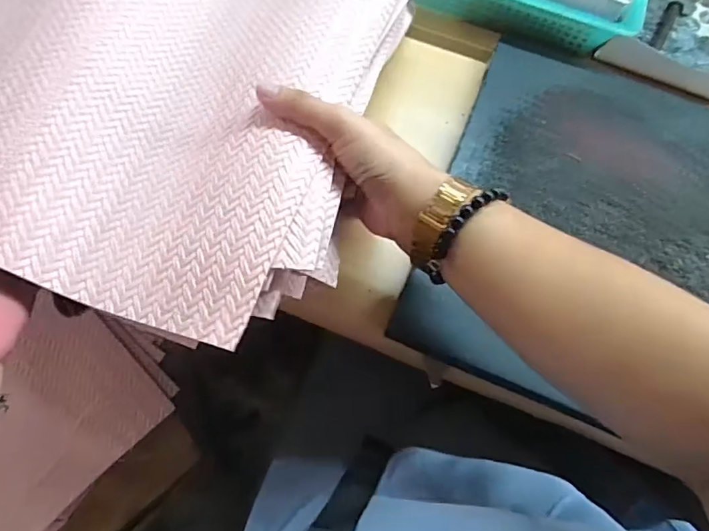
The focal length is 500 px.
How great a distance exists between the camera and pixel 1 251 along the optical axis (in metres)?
0.29

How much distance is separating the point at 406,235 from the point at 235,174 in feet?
0.37

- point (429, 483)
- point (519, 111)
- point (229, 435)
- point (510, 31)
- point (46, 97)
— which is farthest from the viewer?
point (229, 435)

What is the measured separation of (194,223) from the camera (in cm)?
30.7

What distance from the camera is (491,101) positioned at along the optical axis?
1.381ft

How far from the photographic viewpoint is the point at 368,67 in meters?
0.34

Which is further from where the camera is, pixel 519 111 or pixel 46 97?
pixel 519 111

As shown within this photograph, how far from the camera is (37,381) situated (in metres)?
0.48

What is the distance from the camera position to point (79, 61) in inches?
12.97

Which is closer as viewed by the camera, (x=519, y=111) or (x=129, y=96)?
(x=129, y=96)

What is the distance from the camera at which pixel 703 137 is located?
16.57 inches

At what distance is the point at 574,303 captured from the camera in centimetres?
25.5

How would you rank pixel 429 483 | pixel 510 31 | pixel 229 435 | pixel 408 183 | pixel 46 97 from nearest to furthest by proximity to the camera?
1. pixel 408 183
2. pixel 46 97
3. pixel 429 483
4. pixel 510 31
5. pixel 229 435

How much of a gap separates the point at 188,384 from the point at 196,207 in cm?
37.1

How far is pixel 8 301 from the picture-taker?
29.5cm

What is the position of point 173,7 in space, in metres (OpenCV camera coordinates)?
(-0.139, -0.199, 0.367)

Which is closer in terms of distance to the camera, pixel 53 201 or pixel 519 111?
pixel 53 201

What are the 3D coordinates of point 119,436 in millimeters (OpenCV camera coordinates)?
(-237, 170, 502)

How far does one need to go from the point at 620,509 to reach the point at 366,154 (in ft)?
1.11

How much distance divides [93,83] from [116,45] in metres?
0.04

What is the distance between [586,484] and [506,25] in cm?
40.9

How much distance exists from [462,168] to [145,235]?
245mm

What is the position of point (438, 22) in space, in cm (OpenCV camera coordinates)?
(8.0, -23.3, 46.2)
